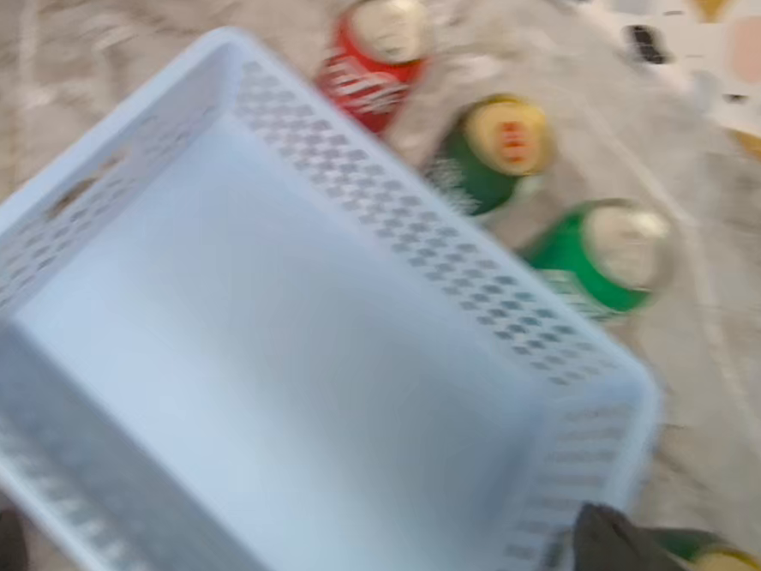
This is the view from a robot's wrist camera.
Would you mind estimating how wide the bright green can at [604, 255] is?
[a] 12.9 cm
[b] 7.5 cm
b

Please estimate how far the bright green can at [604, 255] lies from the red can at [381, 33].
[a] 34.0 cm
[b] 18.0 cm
b

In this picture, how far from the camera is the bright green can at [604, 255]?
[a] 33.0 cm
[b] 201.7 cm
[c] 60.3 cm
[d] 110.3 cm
a

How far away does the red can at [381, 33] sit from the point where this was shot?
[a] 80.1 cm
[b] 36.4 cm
b

